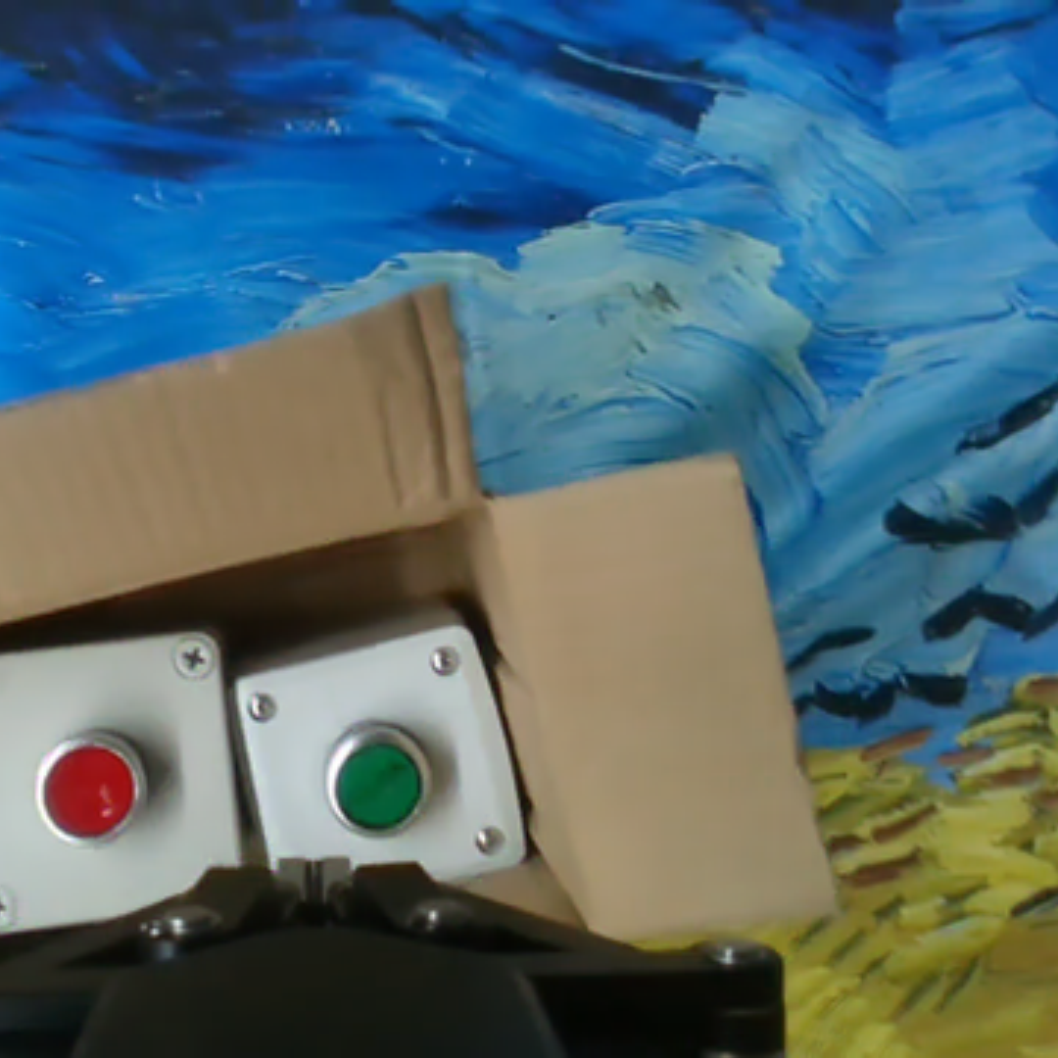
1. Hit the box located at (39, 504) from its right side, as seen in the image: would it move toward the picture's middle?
no
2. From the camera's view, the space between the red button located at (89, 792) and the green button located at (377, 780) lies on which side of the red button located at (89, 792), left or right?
right
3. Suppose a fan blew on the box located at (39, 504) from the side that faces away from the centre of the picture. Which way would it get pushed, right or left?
right
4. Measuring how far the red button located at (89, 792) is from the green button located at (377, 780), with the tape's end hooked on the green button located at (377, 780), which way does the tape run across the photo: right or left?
left
